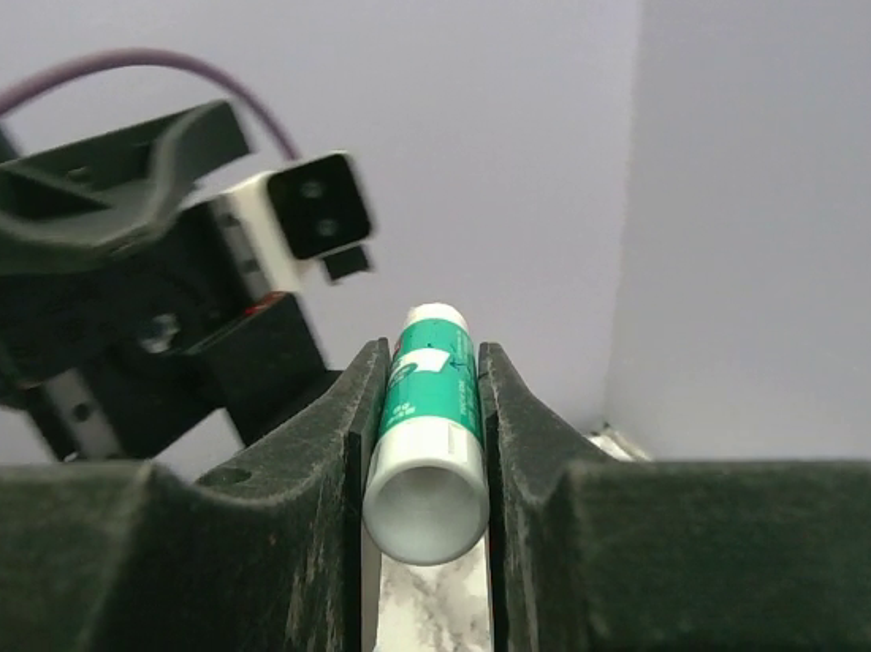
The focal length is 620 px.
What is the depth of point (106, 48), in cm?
52.8
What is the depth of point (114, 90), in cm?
54.0
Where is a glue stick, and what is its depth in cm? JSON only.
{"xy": [426, 492], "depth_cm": 10.1}
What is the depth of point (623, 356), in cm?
85.1
